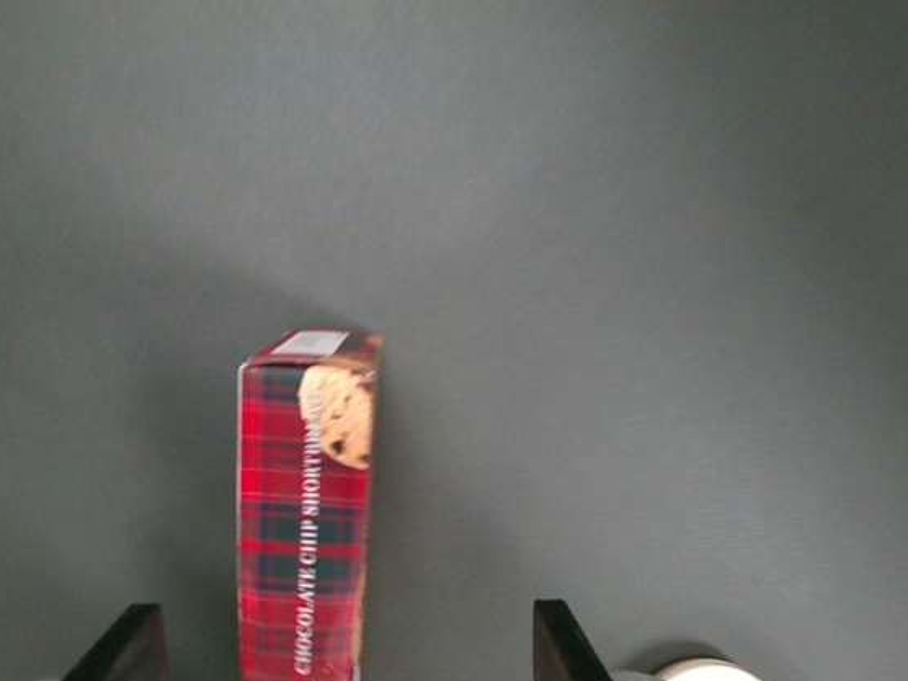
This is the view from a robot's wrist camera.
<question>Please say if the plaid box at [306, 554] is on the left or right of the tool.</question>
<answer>left</answer>
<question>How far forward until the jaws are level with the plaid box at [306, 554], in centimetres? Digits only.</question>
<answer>3.6</answer>
